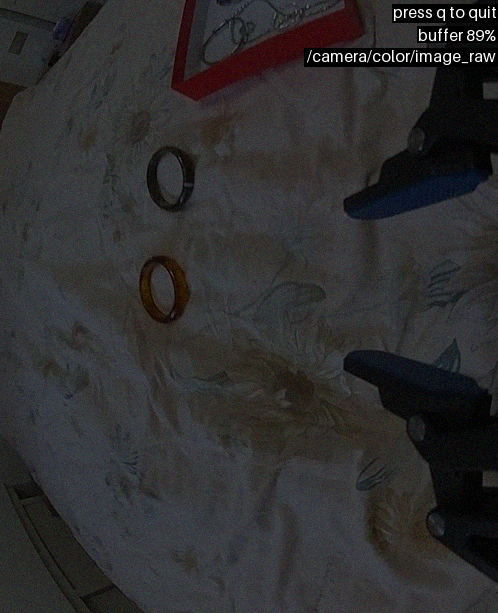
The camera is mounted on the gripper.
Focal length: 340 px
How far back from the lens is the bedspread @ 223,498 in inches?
11.9 inches.
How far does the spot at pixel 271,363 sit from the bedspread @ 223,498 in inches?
6.0 inches.
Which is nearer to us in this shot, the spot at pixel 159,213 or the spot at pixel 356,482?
The spot at pixel 356,482.
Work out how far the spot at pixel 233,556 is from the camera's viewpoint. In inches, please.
12.0 inches.
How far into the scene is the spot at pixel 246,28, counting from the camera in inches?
11.2 inches.
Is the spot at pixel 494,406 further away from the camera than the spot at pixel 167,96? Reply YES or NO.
NO.
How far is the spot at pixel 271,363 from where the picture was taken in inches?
11.3 inches.
